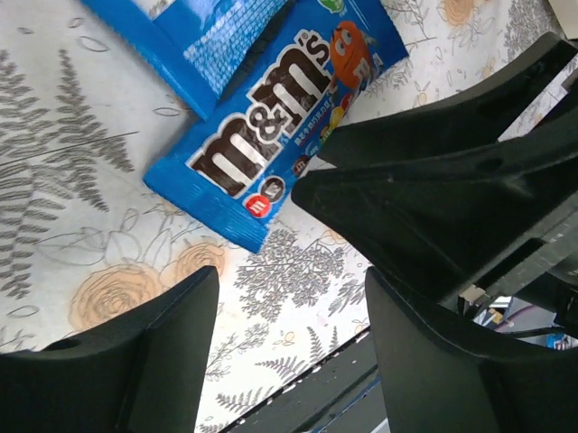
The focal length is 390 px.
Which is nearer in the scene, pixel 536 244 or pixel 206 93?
pixel 536 244

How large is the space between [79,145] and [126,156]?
1.8 cm

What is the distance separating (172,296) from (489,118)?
158 mm

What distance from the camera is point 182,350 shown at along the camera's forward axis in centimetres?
10.3

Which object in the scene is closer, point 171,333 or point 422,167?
point 171,333

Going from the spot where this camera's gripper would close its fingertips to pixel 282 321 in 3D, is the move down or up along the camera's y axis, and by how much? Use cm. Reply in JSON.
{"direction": "down", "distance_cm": 4.6}

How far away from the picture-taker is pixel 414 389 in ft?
0.29

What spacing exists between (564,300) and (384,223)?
13.26 inches

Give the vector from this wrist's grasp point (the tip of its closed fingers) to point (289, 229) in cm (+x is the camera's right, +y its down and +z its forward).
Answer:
(-0.1, -1.3, 7.9)

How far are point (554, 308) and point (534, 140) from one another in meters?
0.36

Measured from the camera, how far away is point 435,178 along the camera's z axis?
13.9 centimetres

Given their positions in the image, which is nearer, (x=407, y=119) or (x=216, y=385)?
(x=407, y=119)

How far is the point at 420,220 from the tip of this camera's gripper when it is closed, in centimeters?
5.4

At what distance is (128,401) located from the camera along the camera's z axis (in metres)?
0.07

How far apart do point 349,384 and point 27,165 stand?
0.28 m

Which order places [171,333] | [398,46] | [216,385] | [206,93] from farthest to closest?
[216,385] > [398,46] > [206,93] > [171,333]

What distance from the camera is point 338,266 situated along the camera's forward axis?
0.27m

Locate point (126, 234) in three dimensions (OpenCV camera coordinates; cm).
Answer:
(-7.0, 0.8, 17.0)

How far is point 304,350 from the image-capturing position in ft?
0.88

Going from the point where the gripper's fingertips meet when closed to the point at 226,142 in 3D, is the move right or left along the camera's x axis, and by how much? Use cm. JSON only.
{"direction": "left", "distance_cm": 2.8}

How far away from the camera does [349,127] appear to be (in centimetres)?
19.7

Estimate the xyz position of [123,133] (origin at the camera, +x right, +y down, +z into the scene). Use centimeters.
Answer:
(-6.7, -3.3, 15.8)

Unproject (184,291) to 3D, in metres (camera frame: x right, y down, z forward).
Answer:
(-0.029, 0.021, 0.110)

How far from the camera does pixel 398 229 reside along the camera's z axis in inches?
6.26

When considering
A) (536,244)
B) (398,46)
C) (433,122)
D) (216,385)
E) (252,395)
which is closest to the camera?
(536,244)

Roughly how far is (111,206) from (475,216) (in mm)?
146

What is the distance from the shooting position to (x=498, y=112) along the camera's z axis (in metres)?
0.17
